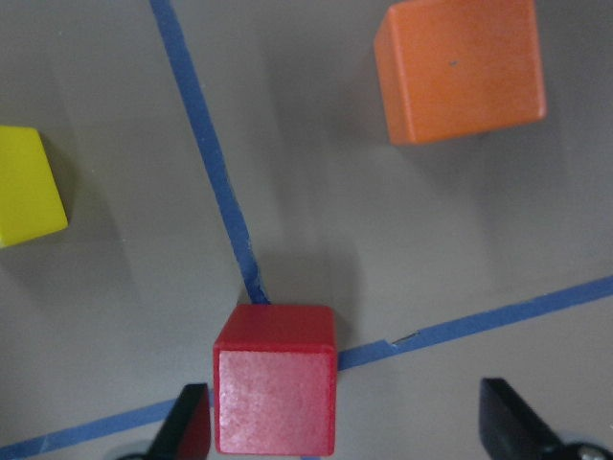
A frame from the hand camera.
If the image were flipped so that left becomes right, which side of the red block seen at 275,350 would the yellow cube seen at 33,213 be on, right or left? right
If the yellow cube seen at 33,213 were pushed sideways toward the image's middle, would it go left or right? right
